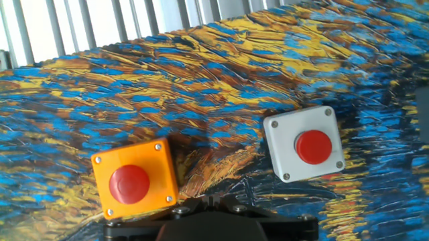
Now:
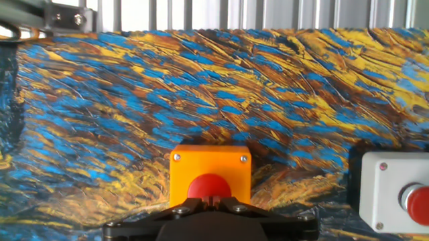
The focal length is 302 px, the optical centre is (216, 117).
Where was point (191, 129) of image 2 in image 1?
[117, 136]
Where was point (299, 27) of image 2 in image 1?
[190, 26]
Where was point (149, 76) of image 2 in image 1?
[67, 97]
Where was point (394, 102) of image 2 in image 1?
[285, 71]
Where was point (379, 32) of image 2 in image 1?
[256, 15]
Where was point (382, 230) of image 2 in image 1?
[290, 179]
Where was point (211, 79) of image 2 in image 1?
[124, 87]
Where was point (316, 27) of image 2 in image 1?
[204, 23]
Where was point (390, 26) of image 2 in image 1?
[265, 8]
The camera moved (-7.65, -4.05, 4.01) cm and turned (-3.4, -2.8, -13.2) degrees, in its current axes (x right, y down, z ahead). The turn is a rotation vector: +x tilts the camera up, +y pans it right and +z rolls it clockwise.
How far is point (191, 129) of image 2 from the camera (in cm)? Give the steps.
Match in image 1: (117, 136)
Lens distortion: small
Corrected for the turn = (117, 136) rotated by (3.4, 2.8, 13.2) degrees = (133, 97)
Parallax in x = 133 - 191 = -58 px
Pixels from centre = 133 - 216 = -83 px
Depth = (focal length × move right - pixels from centre × move ahead) / parallax = (302 × (-7.65) - (-83) × 4.01) / (-58) = (-2310.3 - (-332.83)) / (-58) = -1977.47 / (-58) = 34.1 cm
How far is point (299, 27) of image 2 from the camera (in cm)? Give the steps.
Match in image 1: (190, 26)
Lens distortion: small
Corrected for the turn = (190, 26) rotated by (3.4, 2.8, 13.2) degrees = (228, 4)
Parallax in x = 228 - 299 = -71 px
Pixels from centre = 228 - 216 = 12 px
Depth = (focal length × move right - pixels from centre × move ahead) / parallax = (302 × (-7.65) - 12 × 4.01) / (-71) = (-2310.3 - 48.12) / (-71) = -2358.42 / (-71) = 33.2 cm
